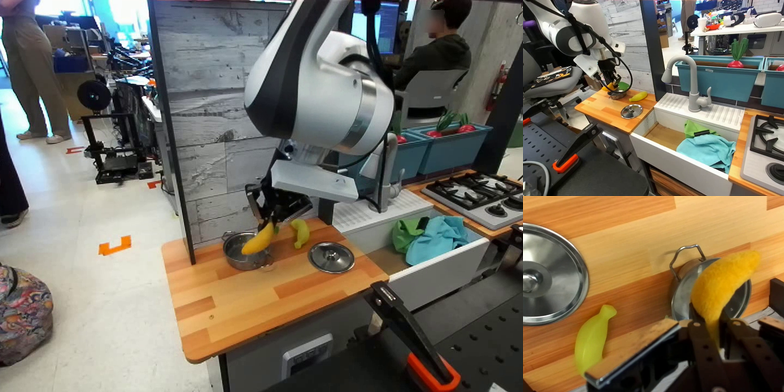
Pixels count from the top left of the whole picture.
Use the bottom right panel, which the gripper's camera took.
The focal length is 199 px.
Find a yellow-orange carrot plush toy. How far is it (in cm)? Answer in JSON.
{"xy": [717, 286], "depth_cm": 14.9}
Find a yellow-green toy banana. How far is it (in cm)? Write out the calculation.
Location: (591, 340)
Endpoints: (580, 375), (602, 305)
Apparent span = sqrt((602 - 580)**2 + (375 - 305)**2) = 73 px
Actual span ~ 7.8 cm
Depth = focal length * actual span / apparent span = 199 * 7.8 / 73 = 21.3 cm
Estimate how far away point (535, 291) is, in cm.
18.8
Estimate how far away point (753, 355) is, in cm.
9.3
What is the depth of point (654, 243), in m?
0.210
